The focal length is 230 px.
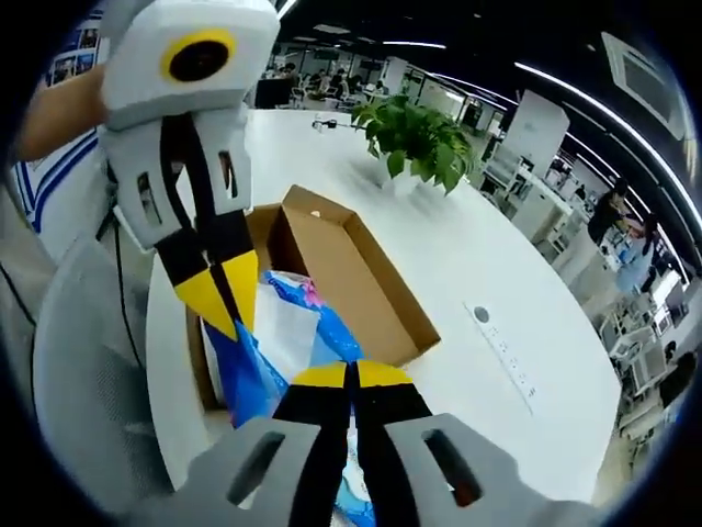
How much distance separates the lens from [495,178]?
100.46 inches

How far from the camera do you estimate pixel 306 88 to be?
485.6cm

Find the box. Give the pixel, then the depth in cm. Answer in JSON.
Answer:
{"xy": [357, 280], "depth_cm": 35.7}

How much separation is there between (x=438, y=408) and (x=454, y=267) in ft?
1.074

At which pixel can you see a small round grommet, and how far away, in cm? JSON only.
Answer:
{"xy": [479, 315], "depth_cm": 41.4}

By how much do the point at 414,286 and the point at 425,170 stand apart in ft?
1.042

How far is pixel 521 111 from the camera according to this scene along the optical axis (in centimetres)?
338.9

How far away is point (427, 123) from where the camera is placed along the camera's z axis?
480 millimetres

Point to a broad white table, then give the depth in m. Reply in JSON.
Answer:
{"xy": [483, 275], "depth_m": 0.511}

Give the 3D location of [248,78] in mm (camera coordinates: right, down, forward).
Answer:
(-48, -84, 74)

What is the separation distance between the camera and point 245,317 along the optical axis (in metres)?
0.115

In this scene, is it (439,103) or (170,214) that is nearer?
(170,214)

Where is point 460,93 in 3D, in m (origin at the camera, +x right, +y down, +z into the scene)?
(2.892, -4.430, 4.518)

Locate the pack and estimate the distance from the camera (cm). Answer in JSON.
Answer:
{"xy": [287, 329], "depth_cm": 12.9}

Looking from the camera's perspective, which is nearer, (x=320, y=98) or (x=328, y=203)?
(x=328, y=203)

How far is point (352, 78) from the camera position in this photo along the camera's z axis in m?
4.778

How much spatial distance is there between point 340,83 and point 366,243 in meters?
6.440

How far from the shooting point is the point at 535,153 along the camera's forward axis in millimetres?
3503

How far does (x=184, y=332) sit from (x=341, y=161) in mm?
718

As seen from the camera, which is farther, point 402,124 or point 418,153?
point 418,153

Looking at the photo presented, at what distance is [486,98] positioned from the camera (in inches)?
160.57

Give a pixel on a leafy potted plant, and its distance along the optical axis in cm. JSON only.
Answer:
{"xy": [414, 137], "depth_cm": 51.6}
